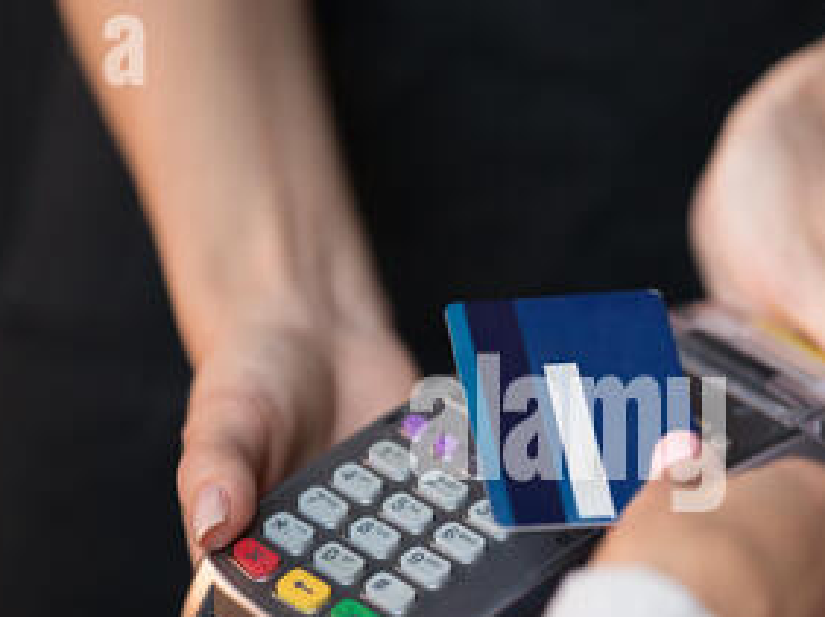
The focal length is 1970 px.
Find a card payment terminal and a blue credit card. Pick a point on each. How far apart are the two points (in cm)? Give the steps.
Card payment terminal: at (463, 589), depth ≈ 46.5 cm
Blue credit card: at (569, 402), depth ≈ 48.2 cm
Offset in the image plane ≈ 5.1 cm
Depth offset = 48.2 - 46.5 = 1.7 cm
Total distance = √(offset in the image plane² + depth offset²) = √(5.1² + 1.7²) = 5.4 cm
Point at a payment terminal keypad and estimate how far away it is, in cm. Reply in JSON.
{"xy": [370, 539], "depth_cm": 47.9}
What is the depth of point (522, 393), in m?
0.480
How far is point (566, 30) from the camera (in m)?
0.690
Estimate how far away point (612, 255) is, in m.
0.687
